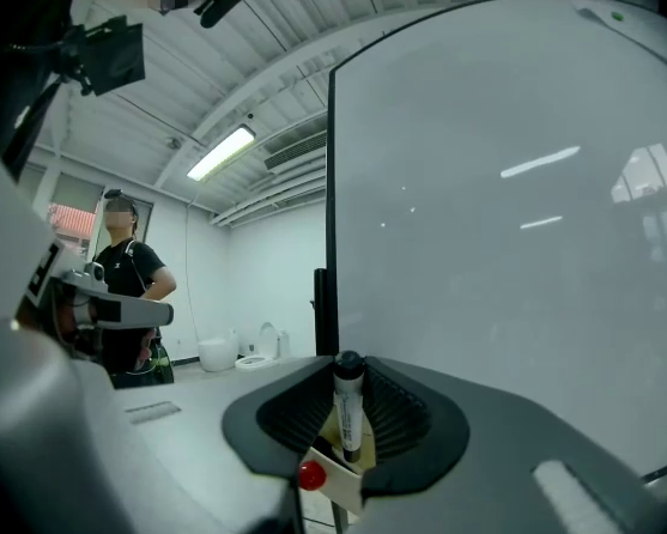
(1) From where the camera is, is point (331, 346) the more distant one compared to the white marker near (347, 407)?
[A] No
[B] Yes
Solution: [B] Yes
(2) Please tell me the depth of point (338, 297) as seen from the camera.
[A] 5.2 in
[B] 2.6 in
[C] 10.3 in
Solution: [C] 10.3 in
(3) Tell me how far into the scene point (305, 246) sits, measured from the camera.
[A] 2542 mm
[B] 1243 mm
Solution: [A] 2542 mm
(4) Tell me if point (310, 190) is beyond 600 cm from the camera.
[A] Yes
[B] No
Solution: [B] No
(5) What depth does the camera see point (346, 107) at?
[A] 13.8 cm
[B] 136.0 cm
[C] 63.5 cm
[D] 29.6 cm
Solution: [D] 29.6 cm
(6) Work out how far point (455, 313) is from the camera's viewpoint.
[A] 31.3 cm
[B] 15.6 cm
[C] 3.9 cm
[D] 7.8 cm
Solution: [B] 15.6 cm
